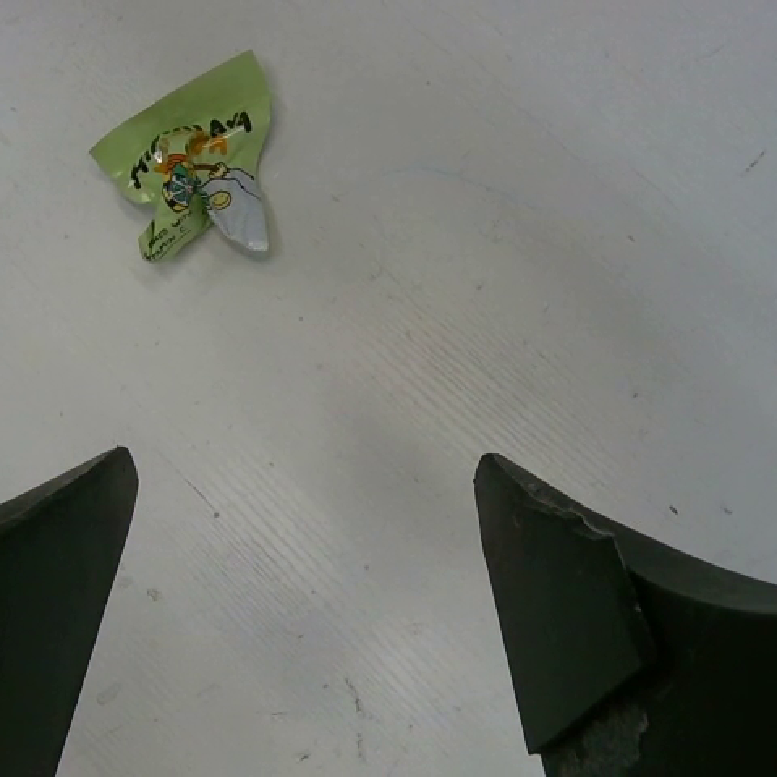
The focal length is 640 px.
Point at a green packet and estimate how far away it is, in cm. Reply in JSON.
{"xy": [185, 154], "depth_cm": 26.8}
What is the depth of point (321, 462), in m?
0.286
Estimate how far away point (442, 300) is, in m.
0.283
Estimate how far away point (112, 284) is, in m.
0.302
